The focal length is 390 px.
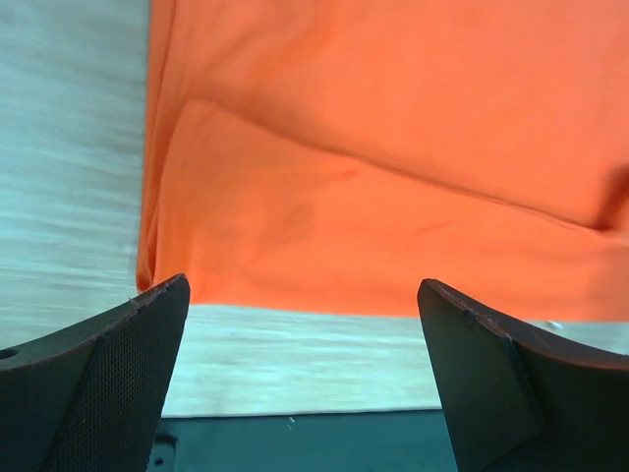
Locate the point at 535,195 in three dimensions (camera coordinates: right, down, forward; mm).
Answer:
(179, -35, 313)

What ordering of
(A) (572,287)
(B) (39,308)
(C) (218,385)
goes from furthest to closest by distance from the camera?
(A) (572,287) > (C) (218,385) > (B) (39,308)

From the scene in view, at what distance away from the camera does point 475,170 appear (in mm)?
285

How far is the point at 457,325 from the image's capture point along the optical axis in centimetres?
11.1

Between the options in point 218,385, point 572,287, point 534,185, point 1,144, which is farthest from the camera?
point 572,287

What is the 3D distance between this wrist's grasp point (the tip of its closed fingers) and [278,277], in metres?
0.110

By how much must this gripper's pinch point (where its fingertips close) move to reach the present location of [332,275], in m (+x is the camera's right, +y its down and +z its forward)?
(0.015, 0.008, 0.123)

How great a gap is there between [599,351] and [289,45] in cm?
20.3

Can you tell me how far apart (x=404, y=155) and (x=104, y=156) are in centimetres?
18.2

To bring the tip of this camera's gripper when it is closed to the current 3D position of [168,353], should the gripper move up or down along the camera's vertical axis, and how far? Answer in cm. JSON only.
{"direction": "down", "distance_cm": 2.0}

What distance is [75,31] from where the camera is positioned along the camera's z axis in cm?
18.2

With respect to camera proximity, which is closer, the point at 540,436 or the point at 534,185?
the point at 540,436

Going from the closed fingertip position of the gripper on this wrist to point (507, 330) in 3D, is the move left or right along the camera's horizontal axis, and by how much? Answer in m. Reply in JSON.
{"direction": "right", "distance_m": 0.049}

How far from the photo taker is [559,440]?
69mm

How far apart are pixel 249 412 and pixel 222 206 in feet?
0.524

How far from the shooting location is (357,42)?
227 millimetres

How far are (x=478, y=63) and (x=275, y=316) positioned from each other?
22.1cm

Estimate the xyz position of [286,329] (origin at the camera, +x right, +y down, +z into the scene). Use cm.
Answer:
(-2.1, 6.5, 27.5)

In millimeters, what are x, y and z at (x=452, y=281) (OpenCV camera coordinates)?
(111, 35, 313)

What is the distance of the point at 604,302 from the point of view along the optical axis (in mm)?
394

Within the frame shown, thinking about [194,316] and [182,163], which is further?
[194,316]

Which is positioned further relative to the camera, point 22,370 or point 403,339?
point 403,339

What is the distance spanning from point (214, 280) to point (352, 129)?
0.129 m

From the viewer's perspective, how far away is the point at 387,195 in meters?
0.266

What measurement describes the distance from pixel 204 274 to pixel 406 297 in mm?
155

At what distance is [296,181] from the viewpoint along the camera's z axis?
0.789 ft

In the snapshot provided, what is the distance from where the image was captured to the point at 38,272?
209mm
